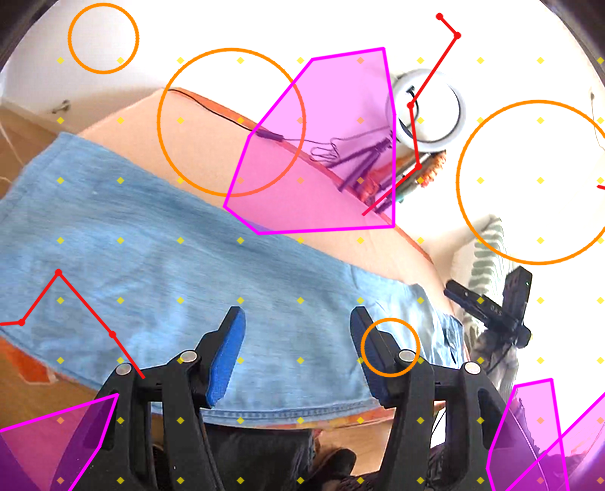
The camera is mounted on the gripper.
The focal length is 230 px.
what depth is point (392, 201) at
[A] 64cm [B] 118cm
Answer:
[A]
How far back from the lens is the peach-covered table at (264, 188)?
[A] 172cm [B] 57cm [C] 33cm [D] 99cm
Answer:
[C]
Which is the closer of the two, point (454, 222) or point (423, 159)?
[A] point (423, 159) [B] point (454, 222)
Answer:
[A]
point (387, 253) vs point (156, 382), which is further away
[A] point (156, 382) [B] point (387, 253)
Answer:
[B]
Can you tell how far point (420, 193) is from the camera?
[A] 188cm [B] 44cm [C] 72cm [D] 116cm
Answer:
[C]
